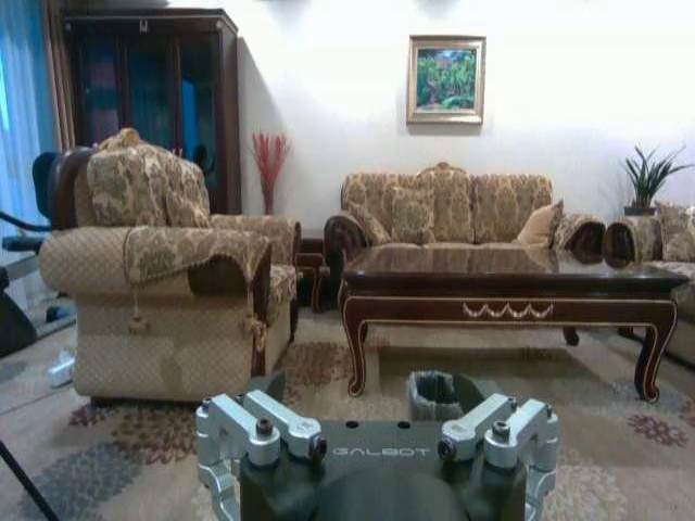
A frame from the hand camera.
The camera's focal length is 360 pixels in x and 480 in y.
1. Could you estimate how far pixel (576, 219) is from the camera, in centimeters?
282.6 cm
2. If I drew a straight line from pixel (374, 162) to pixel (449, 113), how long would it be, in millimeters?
852 mm
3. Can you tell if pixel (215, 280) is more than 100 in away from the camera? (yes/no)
no
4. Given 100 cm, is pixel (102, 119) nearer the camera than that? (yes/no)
no
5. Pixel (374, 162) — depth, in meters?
3.721 m
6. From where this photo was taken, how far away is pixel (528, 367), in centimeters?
214.1 cm
